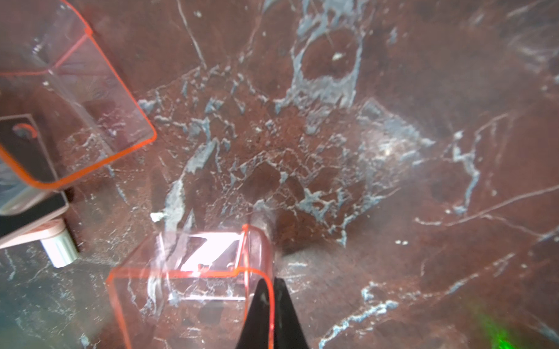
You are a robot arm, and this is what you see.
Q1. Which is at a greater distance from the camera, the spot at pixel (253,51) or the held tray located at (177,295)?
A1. the held tray located at (177,295)

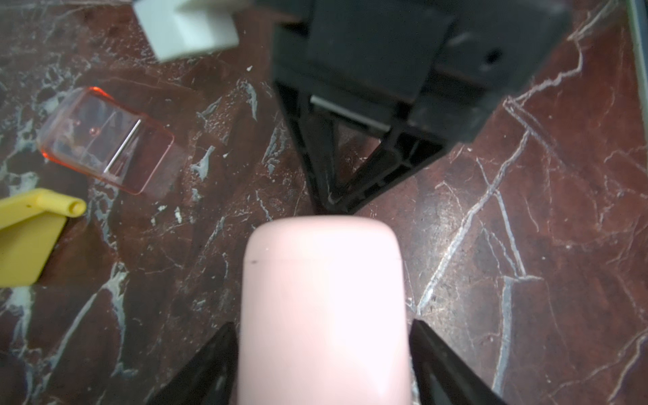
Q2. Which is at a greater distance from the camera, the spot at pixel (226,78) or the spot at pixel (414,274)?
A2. the spot at pixel (226,78)

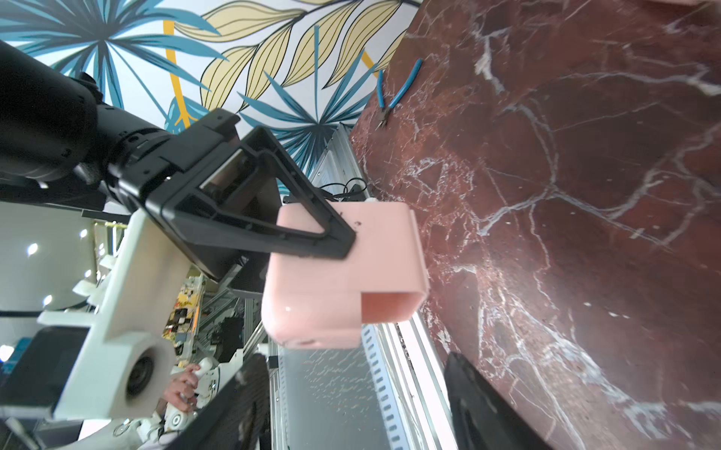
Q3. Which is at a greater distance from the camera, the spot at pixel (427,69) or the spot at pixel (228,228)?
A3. the spot at pixel (427,69)

